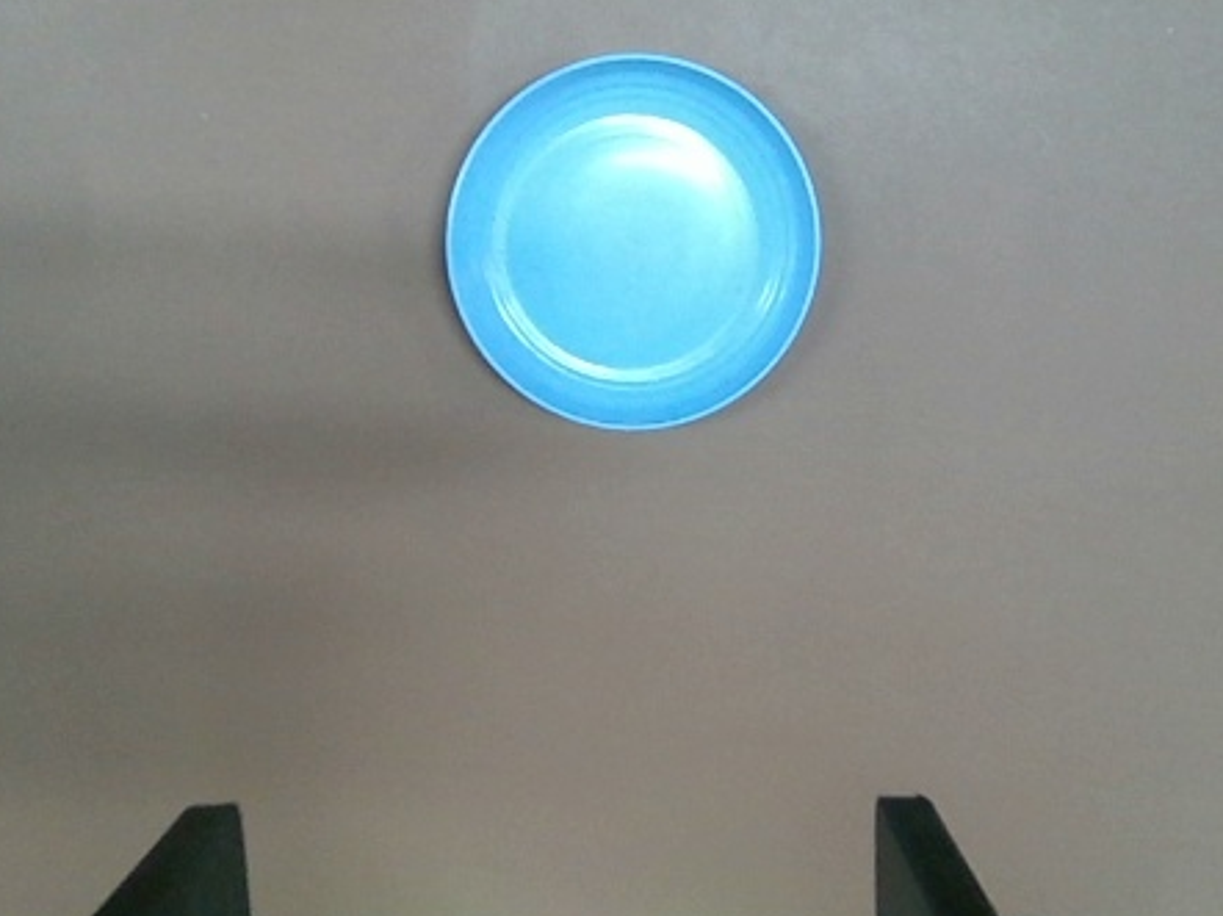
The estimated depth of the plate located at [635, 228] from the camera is 22.7 in.
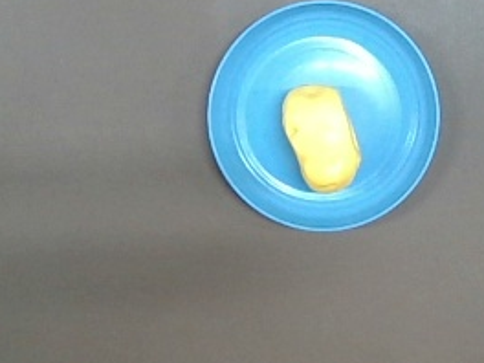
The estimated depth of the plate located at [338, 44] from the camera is 24.2 in.
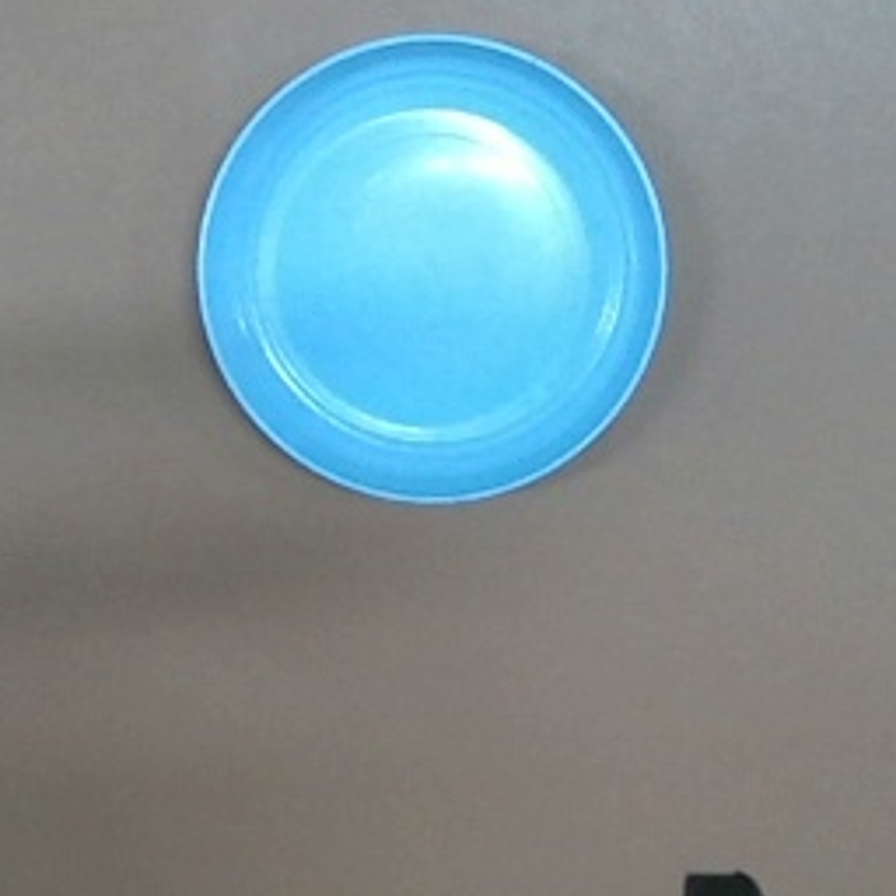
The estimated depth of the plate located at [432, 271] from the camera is 23.0 in.
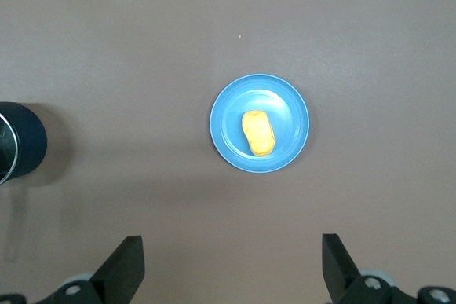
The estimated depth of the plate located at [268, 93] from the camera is 24.2 in.
